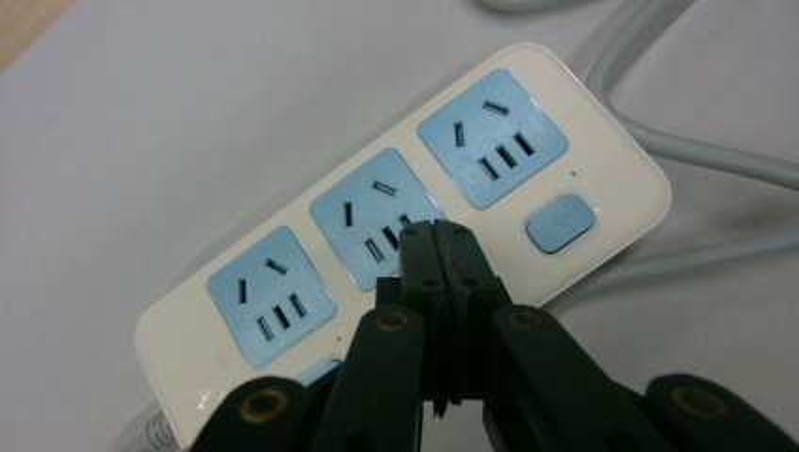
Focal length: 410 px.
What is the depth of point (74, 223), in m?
0.182
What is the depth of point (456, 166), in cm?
12.6
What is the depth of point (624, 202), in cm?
11.7
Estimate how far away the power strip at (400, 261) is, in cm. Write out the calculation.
Real size ≈ 16.5 cm
Endpoints: (170, 423), (609, 116)
Size in pixels = √((609 − 170)² + (423 − 116)²) = 536 px
Depth = focal length × real size / size in pixels = 410 × 16.5 / 536 = 12.6 cm
